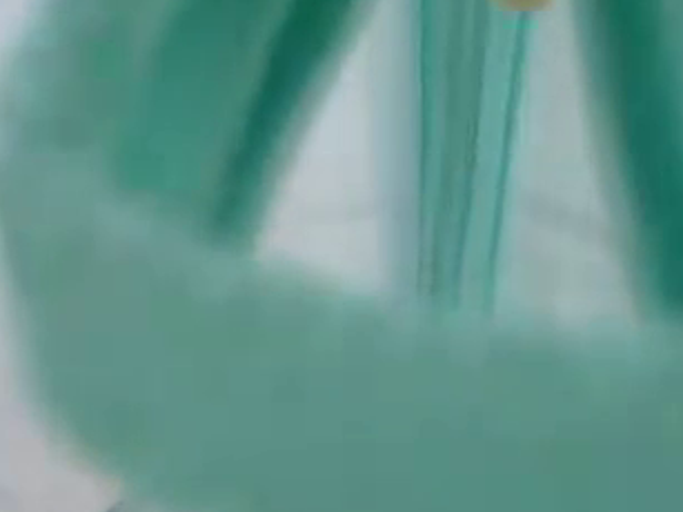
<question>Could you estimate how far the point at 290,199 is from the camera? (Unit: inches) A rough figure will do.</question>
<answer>About 12 in.</answer>
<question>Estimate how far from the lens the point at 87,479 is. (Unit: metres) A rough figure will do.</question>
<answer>About 0.21 m.</answer>
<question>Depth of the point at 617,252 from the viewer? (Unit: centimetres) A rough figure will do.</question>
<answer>About 21 cm.</answer>
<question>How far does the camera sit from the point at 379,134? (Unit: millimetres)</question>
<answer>About 254 mm.</answer>
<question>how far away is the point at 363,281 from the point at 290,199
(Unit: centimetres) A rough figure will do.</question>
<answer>About 10 cm.</answer>
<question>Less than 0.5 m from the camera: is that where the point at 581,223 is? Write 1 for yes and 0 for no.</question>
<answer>1</answer>
